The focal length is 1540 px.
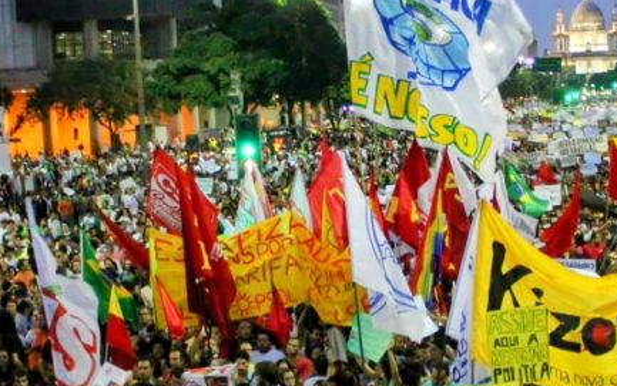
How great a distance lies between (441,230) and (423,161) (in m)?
3.56

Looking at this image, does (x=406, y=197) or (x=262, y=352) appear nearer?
(x=262, y=352)

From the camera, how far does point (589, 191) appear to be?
115 feet

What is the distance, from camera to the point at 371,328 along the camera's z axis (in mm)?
14247

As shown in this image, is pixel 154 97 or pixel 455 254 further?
pixel 154 97

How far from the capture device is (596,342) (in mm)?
10819

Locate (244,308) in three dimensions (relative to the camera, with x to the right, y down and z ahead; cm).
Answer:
(-64, 115, 1545)

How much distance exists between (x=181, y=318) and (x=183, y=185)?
1508 millimetres

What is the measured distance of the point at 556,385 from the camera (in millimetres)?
10778

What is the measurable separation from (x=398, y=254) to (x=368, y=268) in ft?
19.0

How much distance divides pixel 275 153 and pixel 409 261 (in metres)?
32.2

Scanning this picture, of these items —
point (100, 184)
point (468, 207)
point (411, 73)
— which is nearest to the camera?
point (411, 73)

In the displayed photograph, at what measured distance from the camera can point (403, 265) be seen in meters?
18.3

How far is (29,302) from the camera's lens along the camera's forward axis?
726 inches

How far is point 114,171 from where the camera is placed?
145 feet

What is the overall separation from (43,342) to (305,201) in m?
3.17

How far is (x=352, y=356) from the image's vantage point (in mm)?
15135

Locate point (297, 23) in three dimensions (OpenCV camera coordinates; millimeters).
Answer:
(-546, -8379, 76278)

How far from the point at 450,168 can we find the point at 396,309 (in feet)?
11.0

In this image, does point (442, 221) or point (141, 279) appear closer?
point (442, 221)

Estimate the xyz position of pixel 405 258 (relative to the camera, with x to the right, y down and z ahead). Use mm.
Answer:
(1157, 783, 18324)

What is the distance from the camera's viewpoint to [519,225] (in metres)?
17.8

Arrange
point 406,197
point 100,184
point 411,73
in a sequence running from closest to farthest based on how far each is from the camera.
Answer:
point 411,73, point 406,197, point 100,184
